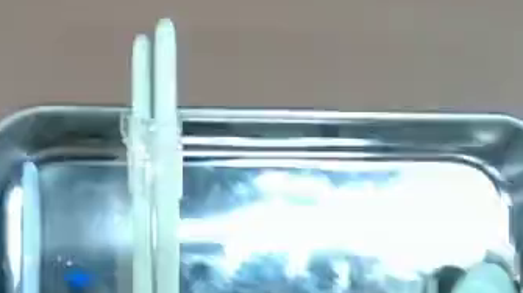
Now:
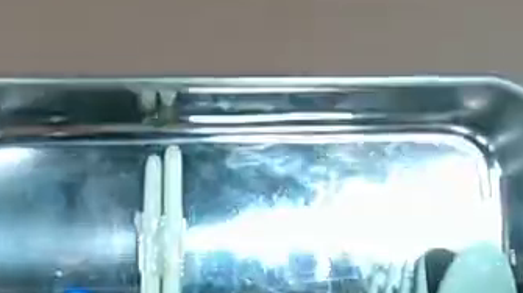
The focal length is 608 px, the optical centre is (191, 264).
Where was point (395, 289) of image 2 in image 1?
out of view
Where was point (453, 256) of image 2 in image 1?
[462, 272]
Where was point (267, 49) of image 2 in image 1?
[298, 79]
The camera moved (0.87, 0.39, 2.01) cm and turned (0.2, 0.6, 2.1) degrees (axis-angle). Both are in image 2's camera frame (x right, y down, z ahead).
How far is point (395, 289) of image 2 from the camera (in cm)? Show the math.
Match in image 1: out of view, so can't triangulate
Depth ≈ 20.2 cm
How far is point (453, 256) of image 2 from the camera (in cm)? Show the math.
Match in image 1: (462, 272)
Lens distortion: small
With the camera's turn undone = (462, 272) rotated by (-0.2, -0.6, -2.1) degrees = (455, 264)
Parallax in y = 264 - 256 = 8 px, too small to triangulate
Depth ≈ 20.6 cm
